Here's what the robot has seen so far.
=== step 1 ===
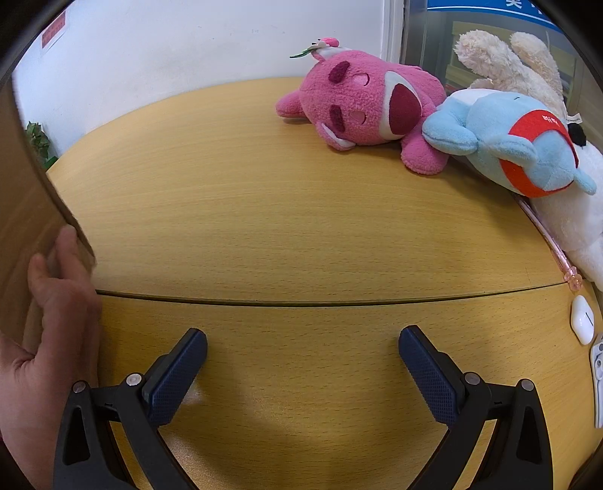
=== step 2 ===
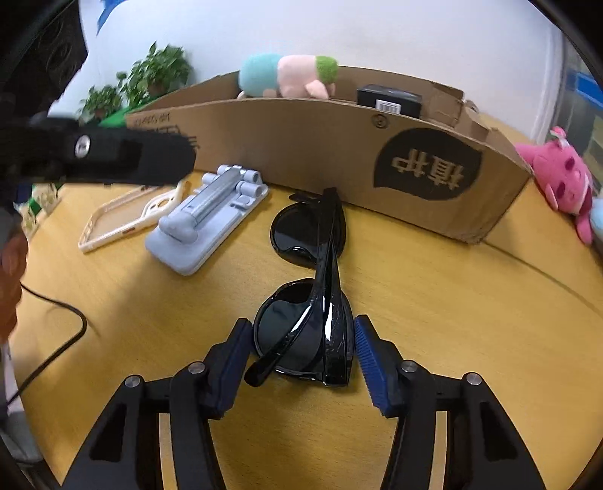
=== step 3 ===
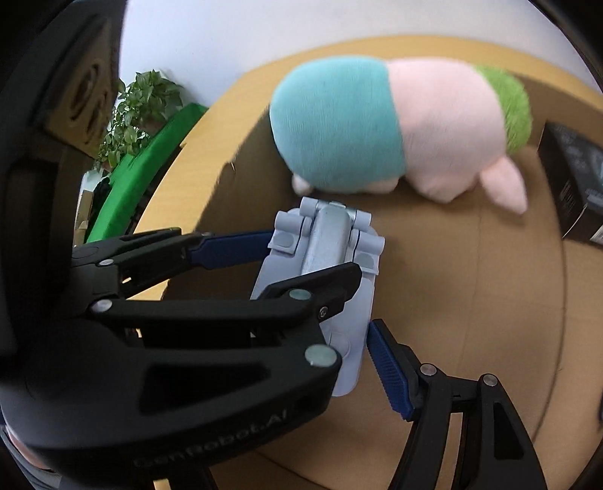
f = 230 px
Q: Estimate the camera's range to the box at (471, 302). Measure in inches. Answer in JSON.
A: {"result_in": 4.5}
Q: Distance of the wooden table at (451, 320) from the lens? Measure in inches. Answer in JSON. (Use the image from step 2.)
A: {"result_in": 4.9}
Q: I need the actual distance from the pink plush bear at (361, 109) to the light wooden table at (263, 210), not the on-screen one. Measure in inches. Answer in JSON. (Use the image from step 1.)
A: {"result_in": 5.2}
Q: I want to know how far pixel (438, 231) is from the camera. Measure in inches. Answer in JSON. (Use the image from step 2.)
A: {"result_in": 6.3}
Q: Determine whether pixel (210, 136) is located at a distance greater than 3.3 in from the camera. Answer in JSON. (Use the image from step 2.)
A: {"result": true}
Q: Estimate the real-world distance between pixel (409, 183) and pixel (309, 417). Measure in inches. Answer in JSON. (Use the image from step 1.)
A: {"result_in": 7.8}
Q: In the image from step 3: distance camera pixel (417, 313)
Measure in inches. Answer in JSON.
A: {"result_in": 5.1}
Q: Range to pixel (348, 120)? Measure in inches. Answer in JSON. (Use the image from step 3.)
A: {"result_in": 4.3}
